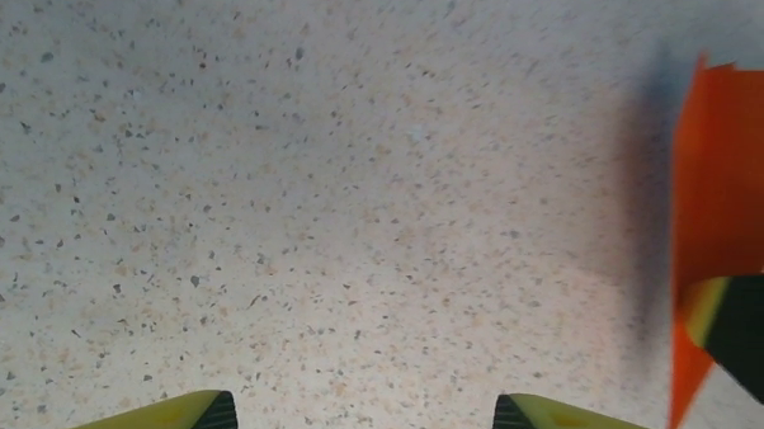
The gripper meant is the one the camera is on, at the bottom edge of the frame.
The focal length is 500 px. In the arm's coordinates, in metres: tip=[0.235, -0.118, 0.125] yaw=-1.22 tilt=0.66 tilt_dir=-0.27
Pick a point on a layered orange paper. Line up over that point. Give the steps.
Layered orange paper: pixel (720, 130)
Spot straight below the gripper: (247, 331)
Offset right in the image ≈ 0.250 m
Offset up in the image ≈ 0.101 m
Image right, in the arm's axes = (cos(yaw), sin(yaw)) = (cos(-1.22), sin(-1.22)) = (0.344, -0.939)
Image up, in the arm's axes = (-sin(yaw), cos(yaw)) = (0.939, 0.344)
Move = offset right × image right + offset up × image up = 0.250 × (0.344, -0.939) + 0.101 × (0.939, 0.344) = (0.181, -0.200) m
Target = tip + move = (0.235, -0.118) + (0.181, -0.200) = (0.416, -0.318) m
Distance to move = √(0.181² + (-0.200)²) = 0.270 m
Lined up before the move (within 0.02 m)? 0.270 ≥ 0.02, so no
